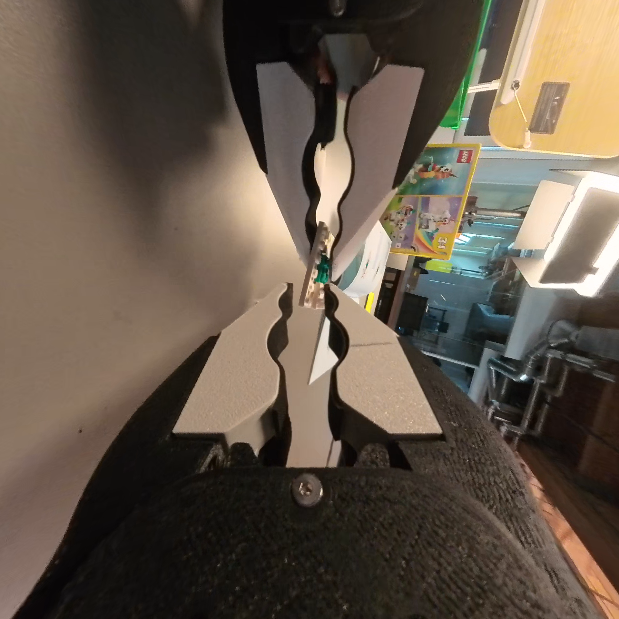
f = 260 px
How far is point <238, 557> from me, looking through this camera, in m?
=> That's 0.042 metres.
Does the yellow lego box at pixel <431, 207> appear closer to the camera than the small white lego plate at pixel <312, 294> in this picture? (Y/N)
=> N
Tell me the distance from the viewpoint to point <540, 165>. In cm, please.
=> The depth is 412.7 centimetres.
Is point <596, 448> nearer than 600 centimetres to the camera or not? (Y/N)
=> Y
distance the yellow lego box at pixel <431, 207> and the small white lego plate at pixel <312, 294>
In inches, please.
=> Around 16.6 inches, point to point.
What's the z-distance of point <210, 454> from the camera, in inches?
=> Close to 2.4 inches.
